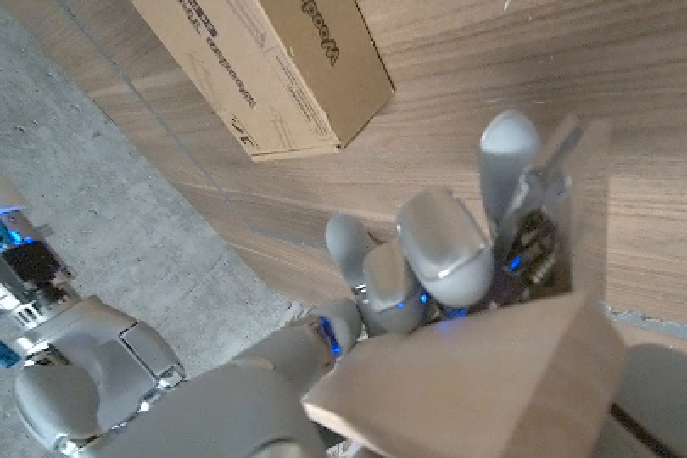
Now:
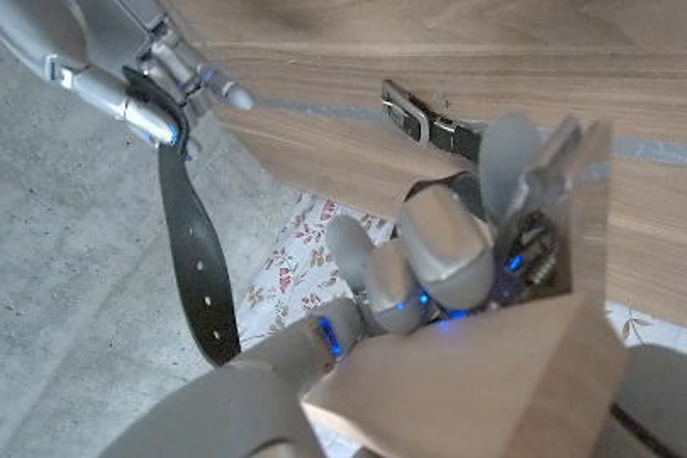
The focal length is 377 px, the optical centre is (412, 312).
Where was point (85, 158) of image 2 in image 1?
[98, 273]
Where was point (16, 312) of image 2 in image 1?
[2, 415]
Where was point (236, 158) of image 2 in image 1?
[235, 270]
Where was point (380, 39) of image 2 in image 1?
[361, 207]
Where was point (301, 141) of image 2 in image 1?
[294, 262]
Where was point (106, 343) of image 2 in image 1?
hidden
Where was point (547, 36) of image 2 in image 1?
hidden
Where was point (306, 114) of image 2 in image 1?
[300, 244]
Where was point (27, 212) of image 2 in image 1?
hidden
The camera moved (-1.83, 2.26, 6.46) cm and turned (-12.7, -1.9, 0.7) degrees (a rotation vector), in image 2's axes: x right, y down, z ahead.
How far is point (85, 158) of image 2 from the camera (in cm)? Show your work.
Same point in image 1: (98, 273)
Lens distortion: small, but non-square pixels can throw off triangulation
Estimated depth ≈ 67.5 cm
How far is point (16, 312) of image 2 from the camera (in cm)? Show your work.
Same point in image 1: (2, 415)
Lens distortion: small, but non-square pixels can throw off triangulation
Estimated depth ≈ 67.2 cm
